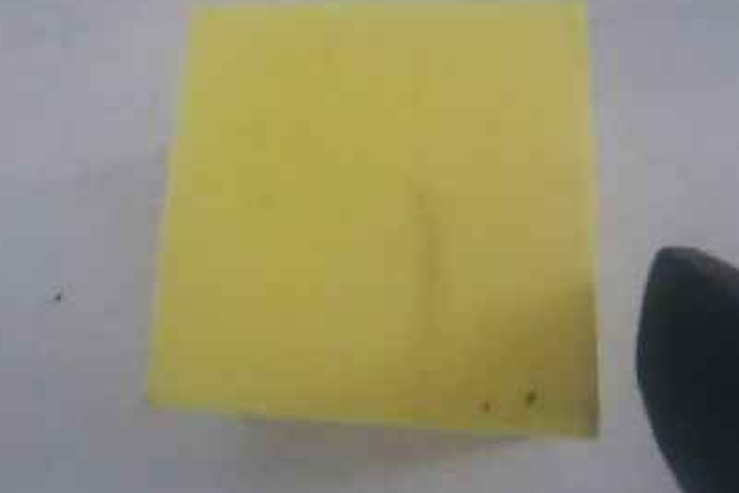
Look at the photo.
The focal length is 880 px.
Aligning the TCP with the yellow cube requires a shift to the right.
To aim directly at the yellow cube, the end effector must shift, in its own camera frame, up.
From the look of it, the yellow cube is 5 inches from the camera.
